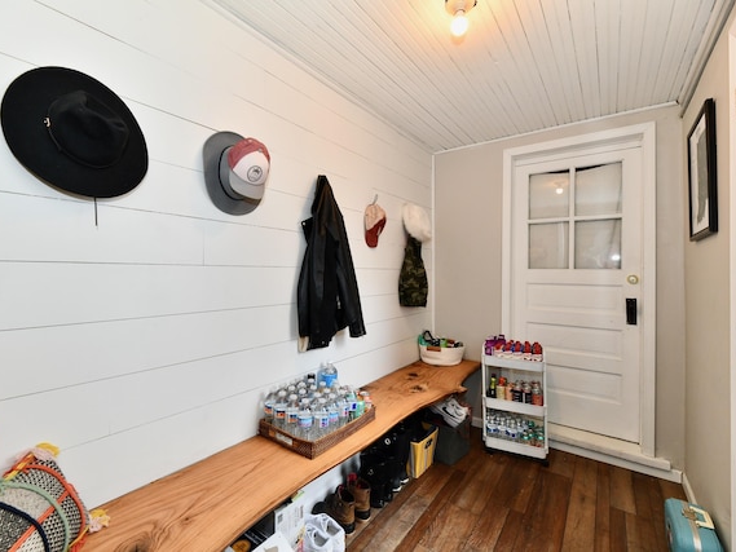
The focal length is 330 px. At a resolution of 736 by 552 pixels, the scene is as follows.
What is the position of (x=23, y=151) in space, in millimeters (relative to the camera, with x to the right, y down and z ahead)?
(-953, -344, 878)

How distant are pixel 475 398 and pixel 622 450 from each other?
0.99m

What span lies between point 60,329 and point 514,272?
2.76m

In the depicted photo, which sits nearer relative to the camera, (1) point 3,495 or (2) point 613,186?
(1) point 3,495

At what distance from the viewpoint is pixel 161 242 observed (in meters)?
1.17

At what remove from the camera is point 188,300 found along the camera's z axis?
125 cm

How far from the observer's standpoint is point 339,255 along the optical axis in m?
1.81

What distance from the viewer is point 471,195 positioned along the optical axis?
9.33ft

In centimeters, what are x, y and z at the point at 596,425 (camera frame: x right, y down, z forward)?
(167, 110, 247)

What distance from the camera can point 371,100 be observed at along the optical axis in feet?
6.93

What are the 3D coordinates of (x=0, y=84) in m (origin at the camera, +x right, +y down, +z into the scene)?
(-0.99, -0.52, 0.85)

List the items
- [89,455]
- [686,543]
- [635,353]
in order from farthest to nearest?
[635,353] → [686,543] → [89,455]

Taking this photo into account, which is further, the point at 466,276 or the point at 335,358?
the point at 466,276

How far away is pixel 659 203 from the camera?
7.35ft

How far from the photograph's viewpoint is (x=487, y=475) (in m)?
2.18

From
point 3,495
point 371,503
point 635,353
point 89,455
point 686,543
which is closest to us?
point 3,495

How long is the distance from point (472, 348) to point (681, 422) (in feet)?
4.36

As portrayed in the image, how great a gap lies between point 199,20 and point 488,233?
2324mm

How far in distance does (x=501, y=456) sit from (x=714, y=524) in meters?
1.10

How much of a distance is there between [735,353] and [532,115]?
1796mm

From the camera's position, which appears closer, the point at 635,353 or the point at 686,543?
the point at 686,543

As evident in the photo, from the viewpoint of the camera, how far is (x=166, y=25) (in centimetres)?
119

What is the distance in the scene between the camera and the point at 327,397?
156 centimetres
